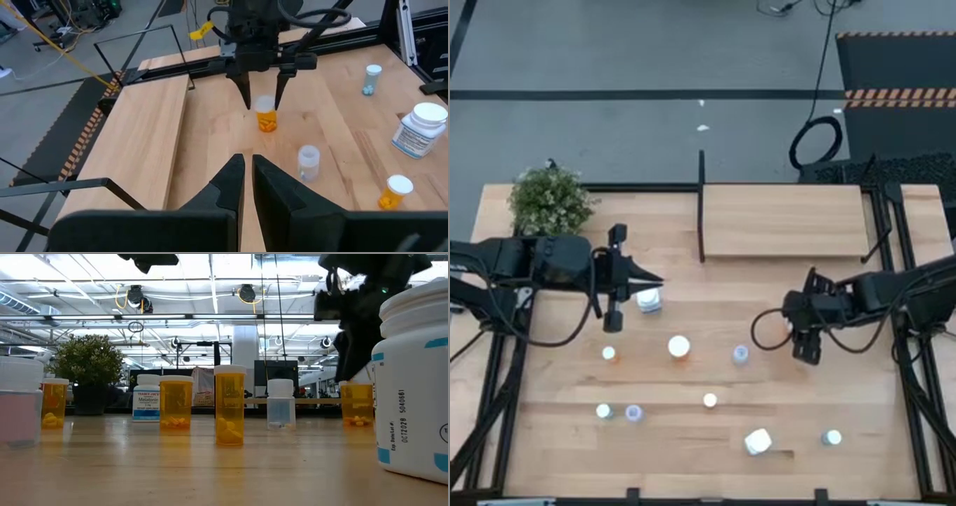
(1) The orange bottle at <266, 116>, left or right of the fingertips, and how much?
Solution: 6.7 cm right
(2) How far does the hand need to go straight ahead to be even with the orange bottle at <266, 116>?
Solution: 32.4 cm
